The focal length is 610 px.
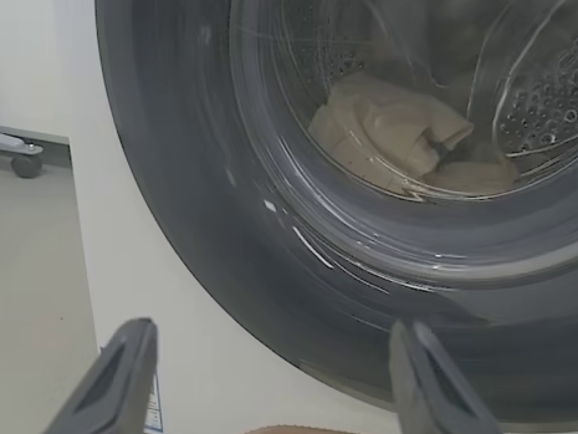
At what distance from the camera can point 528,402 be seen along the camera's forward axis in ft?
1.43

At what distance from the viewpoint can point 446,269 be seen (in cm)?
46.5

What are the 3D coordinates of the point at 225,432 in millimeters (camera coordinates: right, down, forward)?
(-68, 231, 637)

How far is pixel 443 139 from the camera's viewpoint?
24.84 inches

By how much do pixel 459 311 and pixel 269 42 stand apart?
24.9cm

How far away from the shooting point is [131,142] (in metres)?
0.45

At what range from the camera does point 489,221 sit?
18.53 inches

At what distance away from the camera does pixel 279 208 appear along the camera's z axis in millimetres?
476

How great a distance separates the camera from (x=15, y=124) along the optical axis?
4.630 ft

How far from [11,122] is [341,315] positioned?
120.3 centimetres

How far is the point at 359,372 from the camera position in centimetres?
48.1

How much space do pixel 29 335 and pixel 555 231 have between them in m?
0.72

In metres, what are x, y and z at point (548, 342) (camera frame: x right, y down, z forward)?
(0.183, 0.090, 0.431)

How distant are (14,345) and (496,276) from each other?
68.6 centimetres

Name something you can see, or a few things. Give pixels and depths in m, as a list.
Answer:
- clothes (404, 134): 0.606 m
